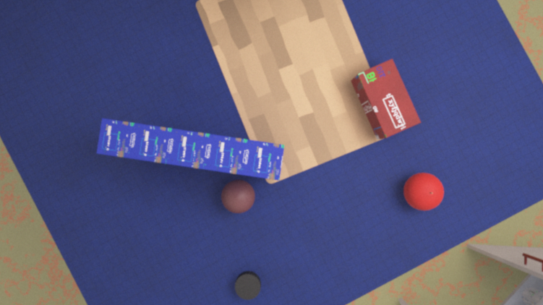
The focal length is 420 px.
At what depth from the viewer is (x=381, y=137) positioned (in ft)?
2.72

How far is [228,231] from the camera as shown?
0.86 meters

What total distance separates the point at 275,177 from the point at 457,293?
1.42 metres

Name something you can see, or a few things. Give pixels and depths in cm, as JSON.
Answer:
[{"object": "cap", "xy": [248, 285], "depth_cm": 83.3}, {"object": "ball", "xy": [238, 196], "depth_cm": 79.5}, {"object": "box", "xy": [385, 100], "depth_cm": 80.1}]

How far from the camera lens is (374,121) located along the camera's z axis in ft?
2.72

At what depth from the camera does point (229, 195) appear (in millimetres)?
799

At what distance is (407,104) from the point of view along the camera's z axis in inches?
31.54

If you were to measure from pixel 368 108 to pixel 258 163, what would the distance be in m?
0.29

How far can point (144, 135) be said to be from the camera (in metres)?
0.65

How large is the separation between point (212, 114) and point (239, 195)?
18.6cm

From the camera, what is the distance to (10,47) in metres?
0.86

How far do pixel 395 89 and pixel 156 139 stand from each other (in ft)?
1.48

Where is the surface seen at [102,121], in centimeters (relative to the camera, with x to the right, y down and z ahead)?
(-26.7, -4.8, 65.4)

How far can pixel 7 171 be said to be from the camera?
1.72m

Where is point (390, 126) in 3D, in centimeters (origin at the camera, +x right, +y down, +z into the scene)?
(22.5, -4.9, 80.0)
